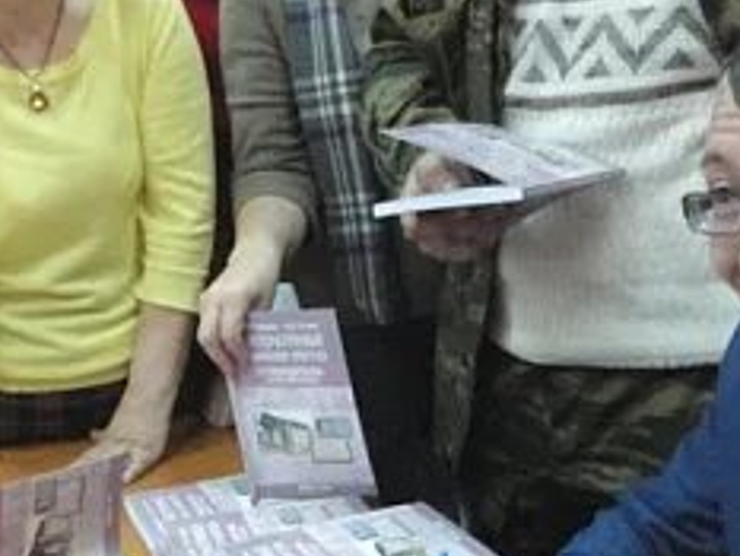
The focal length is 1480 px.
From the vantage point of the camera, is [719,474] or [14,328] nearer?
[719,474]

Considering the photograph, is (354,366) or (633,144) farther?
(354,366)

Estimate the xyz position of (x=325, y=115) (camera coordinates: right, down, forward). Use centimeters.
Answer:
(-6, -22, 200)

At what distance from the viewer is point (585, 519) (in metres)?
1.79

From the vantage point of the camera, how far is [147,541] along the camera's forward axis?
1659 mm

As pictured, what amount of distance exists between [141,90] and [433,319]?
50 centimetres

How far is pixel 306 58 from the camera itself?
200 centimetres

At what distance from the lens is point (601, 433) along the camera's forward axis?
1703 millimetres

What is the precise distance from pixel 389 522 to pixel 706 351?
39 cm

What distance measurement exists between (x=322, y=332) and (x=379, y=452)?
10.7 inches

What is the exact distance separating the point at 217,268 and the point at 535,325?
558 mm

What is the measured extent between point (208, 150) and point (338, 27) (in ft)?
0.83

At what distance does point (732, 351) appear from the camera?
145 cm

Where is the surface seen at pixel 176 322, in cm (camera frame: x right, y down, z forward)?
(-25, 6, 188)

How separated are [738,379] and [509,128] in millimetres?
438

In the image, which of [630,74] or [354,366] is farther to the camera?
[354,366]

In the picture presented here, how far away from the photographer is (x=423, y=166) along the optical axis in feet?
5.43

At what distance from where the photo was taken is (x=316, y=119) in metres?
2.01

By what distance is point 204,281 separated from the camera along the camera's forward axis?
1.92 m

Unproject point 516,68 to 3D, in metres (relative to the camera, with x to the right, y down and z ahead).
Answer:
(0.16, -0.24, 1.68)

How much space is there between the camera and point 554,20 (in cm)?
163
